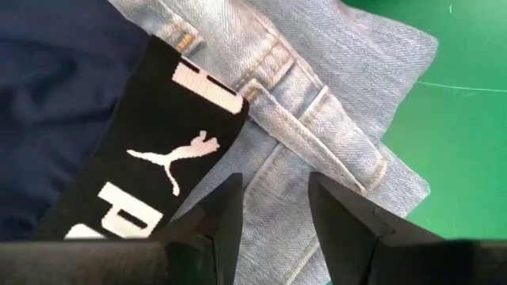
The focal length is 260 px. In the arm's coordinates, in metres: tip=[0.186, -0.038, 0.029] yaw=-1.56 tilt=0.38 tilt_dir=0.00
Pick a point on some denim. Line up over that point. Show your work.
Denim: pixel (302, 138)
Where the gripper would land: (276, 186)
Gap right in the image ≈ 0.010 m
Gap up in the image ≈ 0.021 m
Image right, in the arm's axes = (cos(yaw), sin(yaw)) = (cos(-1.56), sin(-1.56)) = (0.011, -1.000)
Image up, in the arm's axes = (-sin(yaw), cos(yaw)) = (1.000, 0.011)
Move = gap right × image right + gap up × image up = 0.010 × (0.011, -1.000) + 0.021 × (1.000, 0.011) = (0.021, -0.010) m
Goal = tip + move = (0.186, -0.038) + (0.021, -0.010) = (0.207, -0.048) m
Distance to move = √(0.021² + (-0.010)²) = 0.023 m
Already lined up (within 0.02 m)? 0.023 ≥ 0.02, so no
